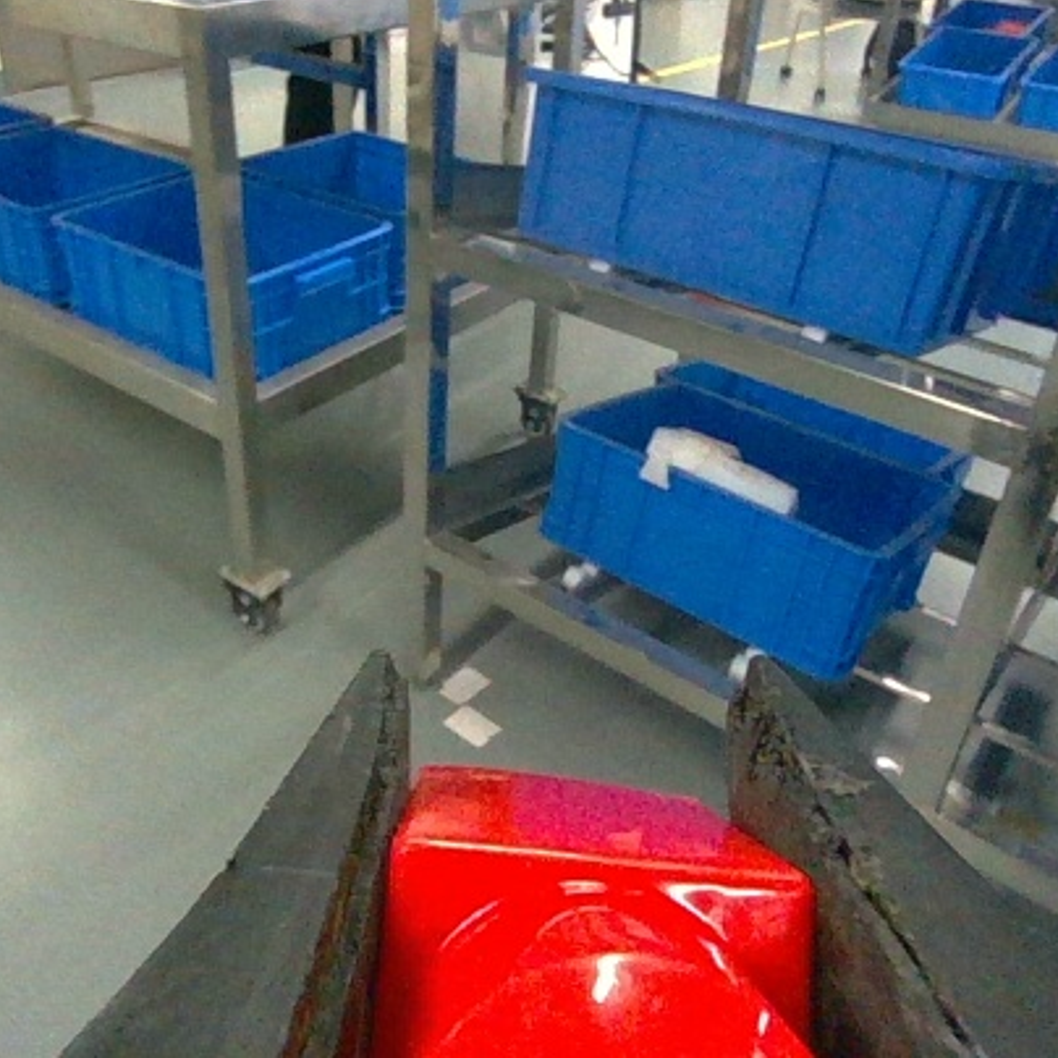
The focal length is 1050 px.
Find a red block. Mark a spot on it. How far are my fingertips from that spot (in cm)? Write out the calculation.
Where the fingertips would meet: pixel (557, 692), depth ≈ 10.1 cm
Red block: pixel (595, 915), depth ≈ 7.4 cm
Ahead = object depth - fingertip depth = 7.4 - 10.1 = -2.7 cm
Right of the fingertips ≈ 0.0 cm
Down from the fingertips ≈ 1.0 cm
Straight-line distance = √(ahead² + right² + down²) = √((-2.7)² + 0.0² + 1.0²) = 2.9 cm
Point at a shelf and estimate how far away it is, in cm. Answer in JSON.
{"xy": [420, 195], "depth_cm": 114.9}
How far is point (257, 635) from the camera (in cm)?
161.5
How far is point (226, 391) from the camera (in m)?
1.40
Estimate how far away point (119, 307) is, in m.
1.58
